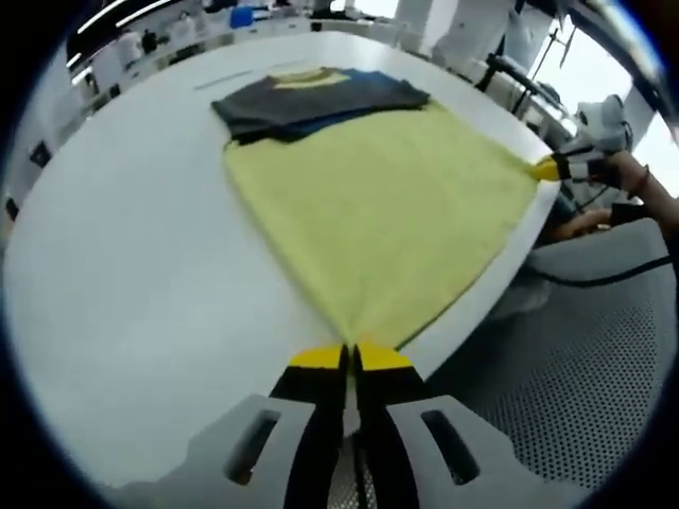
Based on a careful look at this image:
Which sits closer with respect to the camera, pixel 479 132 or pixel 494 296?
pixel 494 296

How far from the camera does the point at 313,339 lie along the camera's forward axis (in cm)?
12.9

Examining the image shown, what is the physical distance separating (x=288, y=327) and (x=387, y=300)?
0.219 feet

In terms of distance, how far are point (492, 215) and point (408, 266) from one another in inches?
4.99

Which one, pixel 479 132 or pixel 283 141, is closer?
pixel 283 141

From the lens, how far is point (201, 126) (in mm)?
223

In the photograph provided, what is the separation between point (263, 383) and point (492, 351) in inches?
6.38

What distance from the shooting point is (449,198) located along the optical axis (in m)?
0.201

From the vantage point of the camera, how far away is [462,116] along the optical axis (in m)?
0.321

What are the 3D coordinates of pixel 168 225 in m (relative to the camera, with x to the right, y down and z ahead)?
(-0.158, -0.020, 0.151)

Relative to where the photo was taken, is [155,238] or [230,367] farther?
[155,238]

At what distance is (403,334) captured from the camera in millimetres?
135

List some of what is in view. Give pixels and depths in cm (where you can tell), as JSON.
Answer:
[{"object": "white table", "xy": [127, 255]}, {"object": "pale yellow garment", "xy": [377, 207], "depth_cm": 18.3}]

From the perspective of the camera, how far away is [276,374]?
116 mm

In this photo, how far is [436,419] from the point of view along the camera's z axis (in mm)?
52

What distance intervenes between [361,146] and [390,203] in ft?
0.260

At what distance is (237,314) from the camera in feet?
0.424

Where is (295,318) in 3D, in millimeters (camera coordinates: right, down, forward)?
(-33, 44, 134)
